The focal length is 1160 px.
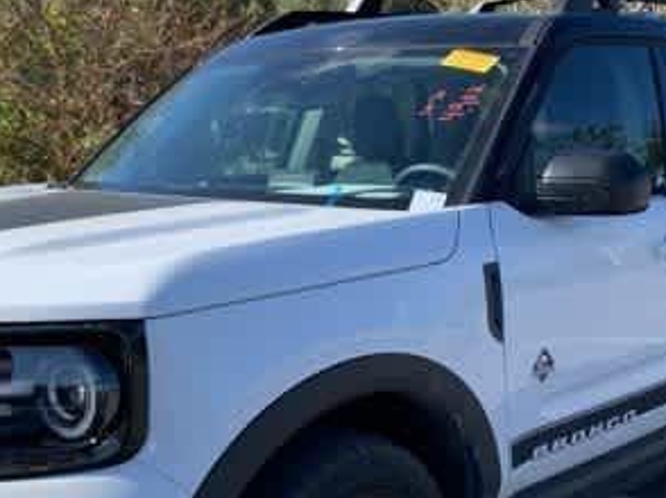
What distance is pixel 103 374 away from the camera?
2.24 meters

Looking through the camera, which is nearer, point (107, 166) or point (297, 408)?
point (297, 408)

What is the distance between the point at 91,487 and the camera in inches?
86.2

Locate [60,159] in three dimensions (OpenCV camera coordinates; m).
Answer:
(-1.79, -0.58, 7.57)

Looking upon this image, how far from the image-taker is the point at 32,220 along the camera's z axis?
117 inches

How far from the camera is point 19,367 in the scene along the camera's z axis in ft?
7.27

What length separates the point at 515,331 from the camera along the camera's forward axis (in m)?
3.14

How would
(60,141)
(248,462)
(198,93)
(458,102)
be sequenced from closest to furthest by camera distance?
(248,462) → (458,102) → (198,93) → (60,141)

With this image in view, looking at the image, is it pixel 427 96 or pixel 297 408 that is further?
pixel 427 96

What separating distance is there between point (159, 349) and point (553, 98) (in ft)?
5.62

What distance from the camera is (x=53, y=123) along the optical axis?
7.52m

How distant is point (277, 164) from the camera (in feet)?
11.7

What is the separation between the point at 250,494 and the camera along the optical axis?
2.52m

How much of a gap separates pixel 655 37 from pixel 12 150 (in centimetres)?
459

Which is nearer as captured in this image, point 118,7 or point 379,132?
point 379,132

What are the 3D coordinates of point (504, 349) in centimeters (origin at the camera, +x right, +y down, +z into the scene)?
(46, 27, 311)

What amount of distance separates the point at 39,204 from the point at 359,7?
75.3 inches

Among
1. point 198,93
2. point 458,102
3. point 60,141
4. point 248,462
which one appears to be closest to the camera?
point 248,462

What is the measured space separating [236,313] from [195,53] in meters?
6.04

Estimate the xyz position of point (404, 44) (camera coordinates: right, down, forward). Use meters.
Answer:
(0.22, -0.64, 3.72)

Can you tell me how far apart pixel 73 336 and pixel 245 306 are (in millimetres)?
385

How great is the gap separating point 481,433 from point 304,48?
157cm

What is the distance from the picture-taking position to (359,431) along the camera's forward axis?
9.25 ft
